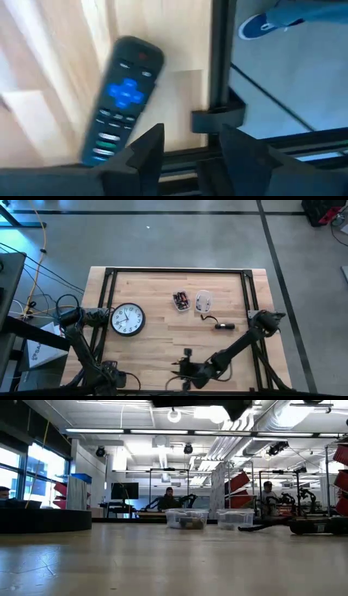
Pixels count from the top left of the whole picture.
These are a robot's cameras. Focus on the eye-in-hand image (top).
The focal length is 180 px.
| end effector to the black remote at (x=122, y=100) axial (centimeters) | 3.1 |
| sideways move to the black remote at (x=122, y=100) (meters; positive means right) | -0.051 |
